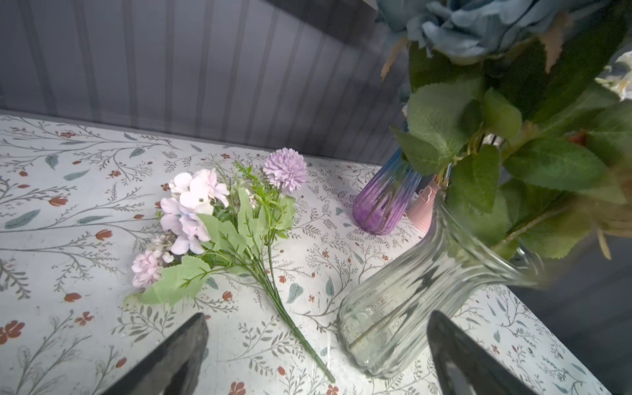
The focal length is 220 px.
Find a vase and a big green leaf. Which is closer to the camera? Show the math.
Vase: at (437, 273), depth ≈ 20.2 cm
Big green leaf: at (183, 278), depth ≈ 23.3 cm
Depths: 20.2 < 23.3
Closer to the camera: vase
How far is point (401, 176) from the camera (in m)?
0.433
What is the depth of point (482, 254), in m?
0.161
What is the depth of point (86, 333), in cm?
20.4
